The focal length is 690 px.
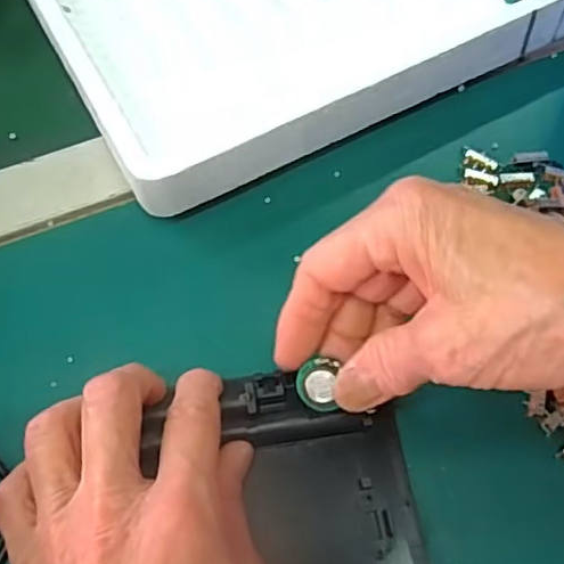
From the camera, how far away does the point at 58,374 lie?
29.8 cm

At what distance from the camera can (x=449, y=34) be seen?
339mm

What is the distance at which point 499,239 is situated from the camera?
0.199 metres

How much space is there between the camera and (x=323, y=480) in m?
0.272

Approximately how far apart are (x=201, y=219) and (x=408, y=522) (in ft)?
0.542

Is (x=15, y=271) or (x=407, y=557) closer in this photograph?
(x=407, y=557)

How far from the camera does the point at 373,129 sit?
0.346m

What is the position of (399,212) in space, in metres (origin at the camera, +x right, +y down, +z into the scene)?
(0.036, -0.022, 0.214)

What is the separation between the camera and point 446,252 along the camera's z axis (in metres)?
0.204

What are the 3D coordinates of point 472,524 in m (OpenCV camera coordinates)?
(0.073, 0.094, 0.269)

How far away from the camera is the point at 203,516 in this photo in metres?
0.216

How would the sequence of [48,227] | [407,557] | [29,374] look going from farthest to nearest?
1. [48,227]
2. [29,374]
3. [407,557]

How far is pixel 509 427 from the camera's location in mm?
285

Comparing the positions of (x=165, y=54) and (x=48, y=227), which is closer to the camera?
(x=48, y=227)

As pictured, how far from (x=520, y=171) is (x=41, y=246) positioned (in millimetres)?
235

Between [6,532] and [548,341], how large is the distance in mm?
192

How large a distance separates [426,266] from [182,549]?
0.114 m

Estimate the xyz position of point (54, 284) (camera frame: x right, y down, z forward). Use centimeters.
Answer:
(-10.6, 0.1, 31.7)

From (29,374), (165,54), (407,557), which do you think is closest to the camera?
(407,557)

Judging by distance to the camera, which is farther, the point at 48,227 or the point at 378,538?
the point at 48,227

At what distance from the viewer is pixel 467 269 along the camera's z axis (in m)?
0.200

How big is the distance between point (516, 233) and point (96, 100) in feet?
0.686

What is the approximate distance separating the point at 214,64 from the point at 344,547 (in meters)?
0.248
